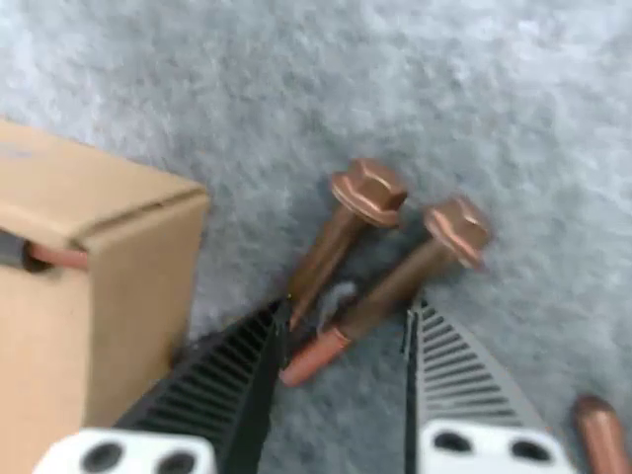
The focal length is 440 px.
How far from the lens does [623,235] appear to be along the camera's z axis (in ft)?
0.344

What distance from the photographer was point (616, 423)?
11.3 cm

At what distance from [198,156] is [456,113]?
69 mm

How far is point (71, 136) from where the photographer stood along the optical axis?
0.132m

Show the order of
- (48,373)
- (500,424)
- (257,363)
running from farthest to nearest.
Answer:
(48,373) → (257,363) → (500,424)

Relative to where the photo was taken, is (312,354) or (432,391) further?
(312,354)

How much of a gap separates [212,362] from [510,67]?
9.4 cm

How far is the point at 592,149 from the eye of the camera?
10.1 centimetres

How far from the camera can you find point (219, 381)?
95 mm

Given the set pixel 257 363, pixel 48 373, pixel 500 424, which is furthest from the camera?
pixel 48 373

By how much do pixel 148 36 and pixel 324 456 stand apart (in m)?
0.135

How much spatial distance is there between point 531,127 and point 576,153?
0.038 feet

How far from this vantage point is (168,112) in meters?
0.123

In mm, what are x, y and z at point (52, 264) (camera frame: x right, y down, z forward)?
(-82, 9, 140)

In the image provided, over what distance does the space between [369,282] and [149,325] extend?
0.194ft

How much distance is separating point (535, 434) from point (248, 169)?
0.292ft

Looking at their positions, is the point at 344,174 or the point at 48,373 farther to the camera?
the point at 48,373

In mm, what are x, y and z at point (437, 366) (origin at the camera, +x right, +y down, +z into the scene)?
(25, 27, 93)

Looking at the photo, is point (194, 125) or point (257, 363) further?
point (194, 125)

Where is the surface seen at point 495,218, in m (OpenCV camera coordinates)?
(0.044, -0.004, 0.111)

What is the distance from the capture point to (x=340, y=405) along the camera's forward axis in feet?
0.450

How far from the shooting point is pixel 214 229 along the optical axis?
0.130 m

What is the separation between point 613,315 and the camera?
110mm
